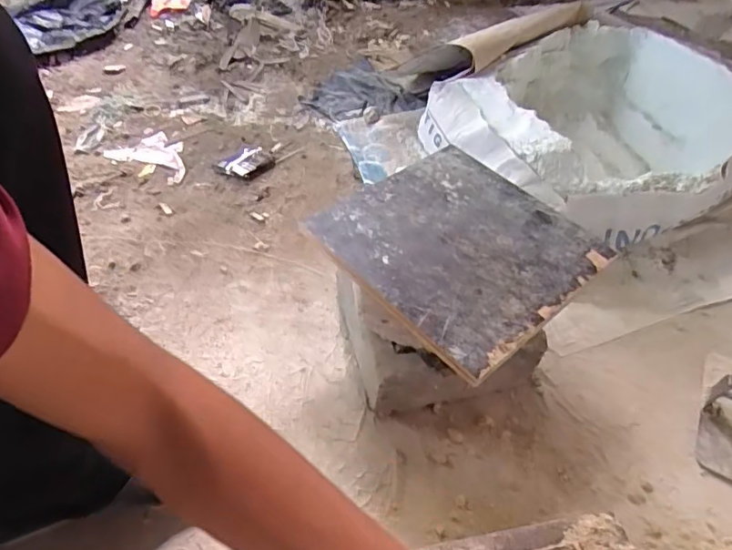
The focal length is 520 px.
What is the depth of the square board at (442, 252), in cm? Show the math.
Edges: (387, 176), (541, 330)
True span ≈ 23.5 cm
Apparent span = √((541 - 387)² + (330 - 176)²) = 218 px
Distance from the camera = focal length · true span / apparent span = 520 · 23.5 / 218 = 56.1 cm
